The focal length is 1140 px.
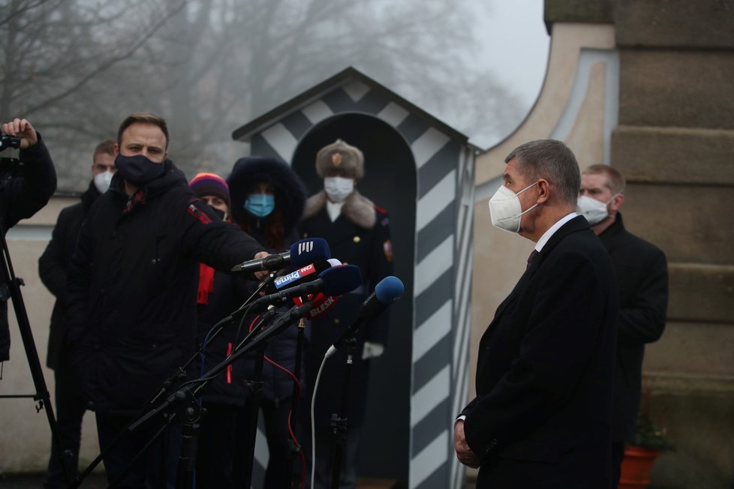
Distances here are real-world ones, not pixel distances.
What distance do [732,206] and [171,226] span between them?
453 centimetres

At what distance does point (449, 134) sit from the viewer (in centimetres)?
663

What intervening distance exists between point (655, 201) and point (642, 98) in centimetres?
71

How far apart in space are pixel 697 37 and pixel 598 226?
8.08 ft

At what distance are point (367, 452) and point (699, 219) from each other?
272 centimetres

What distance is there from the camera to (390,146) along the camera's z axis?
7.61m

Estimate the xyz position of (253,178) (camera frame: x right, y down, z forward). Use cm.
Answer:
(-59, -35, 592)

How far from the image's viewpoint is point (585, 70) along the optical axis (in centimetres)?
787

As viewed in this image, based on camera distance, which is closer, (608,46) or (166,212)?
(166,212)

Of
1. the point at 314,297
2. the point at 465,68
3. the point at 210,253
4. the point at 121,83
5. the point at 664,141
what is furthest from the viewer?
the point at 465,68

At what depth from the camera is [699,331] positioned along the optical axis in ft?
24.9

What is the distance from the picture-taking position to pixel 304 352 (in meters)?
6.43

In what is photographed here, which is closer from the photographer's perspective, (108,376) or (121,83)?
(108,376)

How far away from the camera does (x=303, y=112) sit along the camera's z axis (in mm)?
6832

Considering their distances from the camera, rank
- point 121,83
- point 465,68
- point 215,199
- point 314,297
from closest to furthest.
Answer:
point 314,297
point 215,199
point 121,83
point 465,68

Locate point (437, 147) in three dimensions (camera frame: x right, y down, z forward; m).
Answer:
(0.42, -0.57, 6.67)

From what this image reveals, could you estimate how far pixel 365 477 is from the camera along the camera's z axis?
7.43 meters

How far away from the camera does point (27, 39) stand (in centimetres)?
1248

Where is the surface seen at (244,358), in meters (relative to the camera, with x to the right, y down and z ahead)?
(-0.59, 0.55, 5.47)

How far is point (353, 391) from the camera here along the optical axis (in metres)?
6.62

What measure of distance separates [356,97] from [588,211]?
1703 mm

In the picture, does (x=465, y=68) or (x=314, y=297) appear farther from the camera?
(x=465, y=68)

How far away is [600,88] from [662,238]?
44.0 inches
